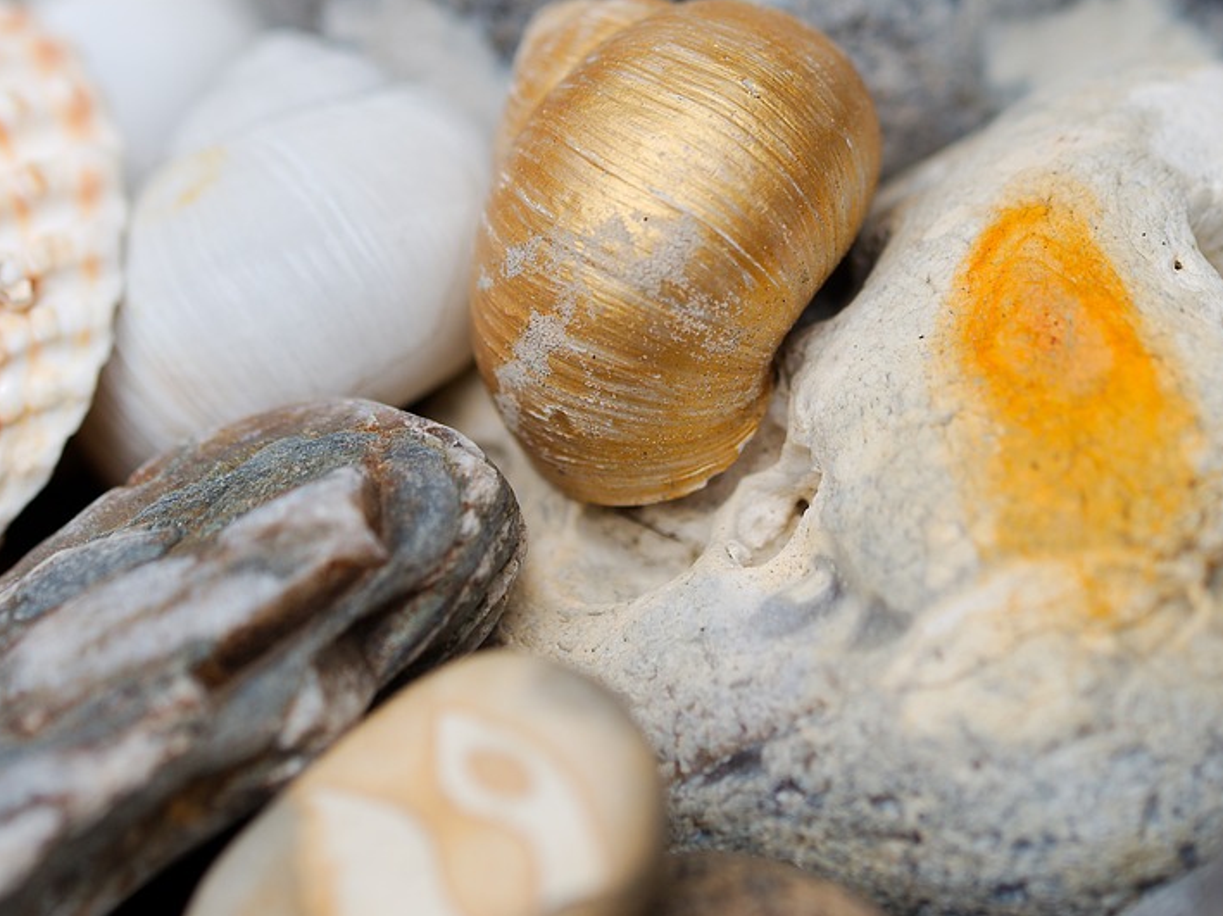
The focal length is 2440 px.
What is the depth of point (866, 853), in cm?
8.6
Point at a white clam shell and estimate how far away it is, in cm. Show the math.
Pixel: (292, 249)
Edge pixels: (99, 466), (433, 90)
Apparent size = √((433 − 99)² + (466 − 90)²) = 503 px
Real size ≈ 2.1 cm
Distance = focal length × real size ÷ apparent size = 2440 × 2.1 ÷ 503 = 10.2 cm
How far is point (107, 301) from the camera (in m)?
0.10
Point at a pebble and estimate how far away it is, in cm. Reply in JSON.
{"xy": [425, 903], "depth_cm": 7.6}
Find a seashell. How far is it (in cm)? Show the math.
Pixel: (668, 242)
Edge pixels: (558, 482), (775, 12)
Apparent size = √((775 − 558)² + (482 − 12)²) = 518 px
Real size ≈ 2.0 cm
Distance = focal length × real size ÷ apparent size = 2440 × 2.0 ÷ 518 = 9.4 cm
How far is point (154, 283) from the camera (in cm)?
10.2
